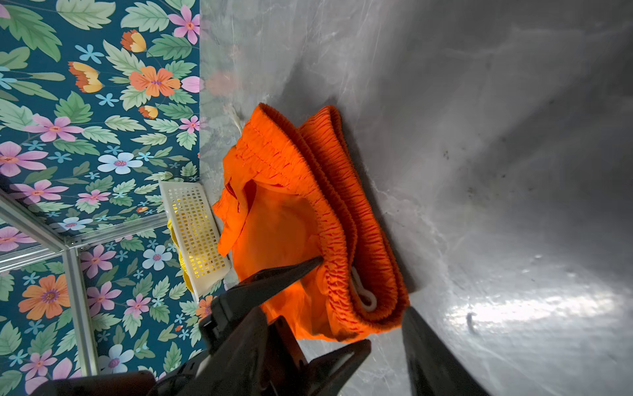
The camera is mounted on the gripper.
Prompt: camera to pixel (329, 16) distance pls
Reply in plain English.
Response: About 6.3in.

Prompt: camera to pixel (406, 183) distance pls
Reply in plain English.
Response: About 5.7in.

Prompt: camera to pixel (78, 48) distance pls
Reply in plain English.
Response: About 14.3in.

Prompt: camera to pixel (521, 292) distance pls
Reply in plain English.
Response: About 4.3in.

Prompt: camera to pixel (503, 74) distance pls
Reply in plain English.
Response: About 3.8in.

